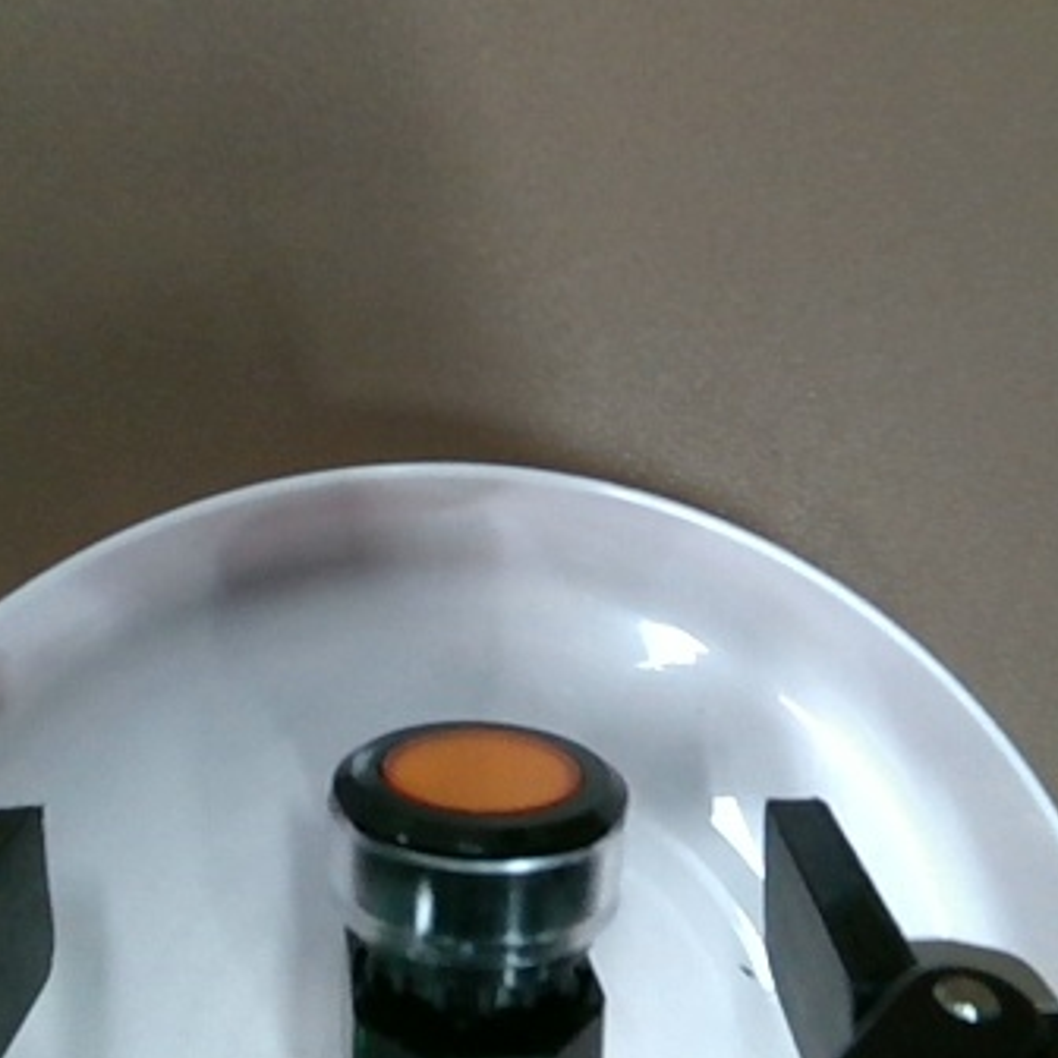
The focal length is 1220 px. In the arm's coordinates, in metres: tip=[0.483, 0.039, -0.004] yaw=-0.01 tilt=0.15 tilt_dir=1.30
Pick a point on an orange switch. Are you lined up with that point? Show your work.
Orange switch: at (480, 836)
Spot straight below the gripper: (406, 826)
Offset right in the image ≈ 0.009 m
Offset up in the image ≈ 0.011 m
Image right, in the arm's axes = (cos(yaw), sin(yaw)) = (cos(-0.01), sin(-0.01)) = (1.000, -0.010)
Image up, in the arm's axes = (-sin(yaw), cos(yaw)) = (0.010, 1.000)
Move = offset right × image right + offset up × image up = 0.009 × (1.000, -0.010) + 0.011 × (0.010, 1.000) = (0.009, 0.011) m
Goal = tip + move = (0.483, 0.039) + (0.009, 0.011) = (0.492, 0.050) m
Distance to move = √(0.009² + 0.011²) = 0.014 m
Lined up (within 0.02 m)? 0.014 < 0.02, so yes
